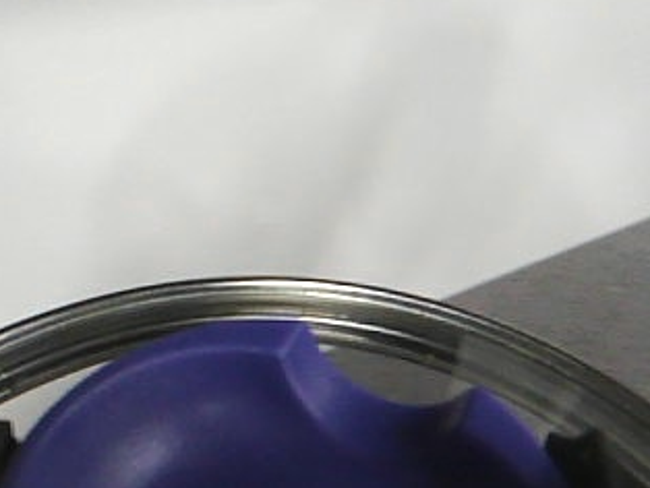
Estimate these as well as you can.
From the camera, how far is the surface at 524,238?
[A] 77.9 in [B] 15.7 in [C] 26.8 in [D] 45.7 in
C
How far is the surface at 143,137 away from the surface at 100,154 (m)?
0.021 m
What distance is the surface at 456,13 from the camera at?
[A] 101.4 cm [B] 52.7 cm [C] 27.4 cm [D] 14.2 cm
B
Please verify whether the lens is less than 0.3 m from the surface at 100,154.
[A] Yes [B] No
B
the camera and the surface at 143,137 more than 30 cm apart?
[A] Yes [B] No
A
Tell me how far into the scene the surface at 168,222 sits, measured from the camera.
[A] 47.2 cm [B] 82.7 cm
A
